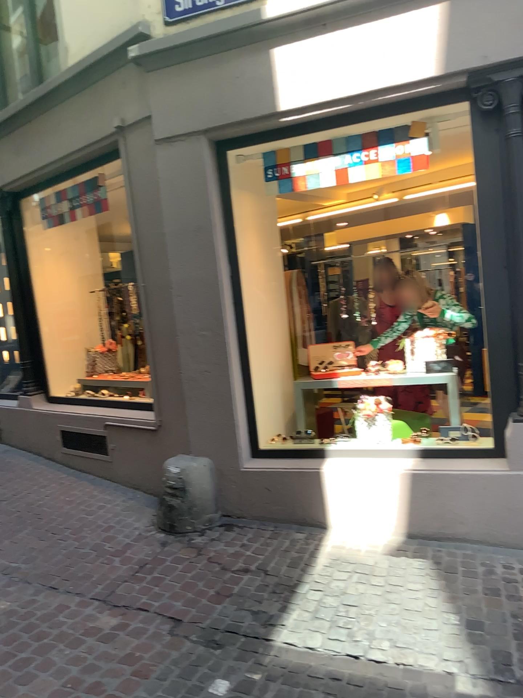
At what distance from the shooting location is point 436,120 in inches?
137

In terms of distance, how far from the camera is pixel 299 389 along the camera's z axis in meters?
4.72

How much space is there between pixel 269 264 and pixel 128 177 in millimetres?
1233

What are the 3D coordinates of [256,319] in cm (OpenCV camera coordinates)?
(-5, -21, 433)

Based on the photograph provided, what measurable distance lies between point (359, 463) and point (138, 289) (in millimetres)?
2051

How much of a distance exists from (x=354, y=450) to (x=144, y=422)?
5.45 feet

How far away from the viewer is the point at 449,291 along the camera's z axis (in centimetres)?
437

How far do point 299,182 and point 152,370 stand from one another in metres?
1.73

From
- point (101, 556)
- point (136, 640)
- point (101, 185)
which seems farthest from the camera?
point (101, 185)

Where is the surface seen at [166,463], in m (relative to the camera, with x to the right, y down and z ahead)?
(-0.67, 0.81, 4.04)

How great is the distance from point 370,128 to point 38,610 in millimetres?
3367

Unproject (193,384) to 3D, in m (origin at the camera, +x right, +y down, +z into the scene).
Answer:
(-0.48, 0.26, 4.07)

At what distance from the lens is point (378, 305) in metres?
4.54

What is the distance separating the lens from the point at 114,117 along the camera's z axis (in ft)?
13.8

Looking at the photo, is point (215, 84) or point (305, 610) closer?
point (305, 610)

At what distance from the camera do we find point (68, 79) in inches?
169

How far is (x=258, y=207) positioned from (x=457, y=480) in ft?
7.97

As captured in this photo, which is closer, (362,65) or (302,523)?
(362,65)

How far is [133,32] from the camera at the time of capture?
3.86m

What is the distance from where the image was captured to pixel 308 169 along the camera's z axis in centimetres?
376

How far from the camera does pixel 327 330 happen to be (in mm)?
4836

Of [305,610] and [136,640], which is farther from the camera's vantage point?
[305,610]

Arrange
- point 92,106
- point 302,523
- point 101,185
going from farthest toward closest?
point 101,185, point 92,106, point 302,523
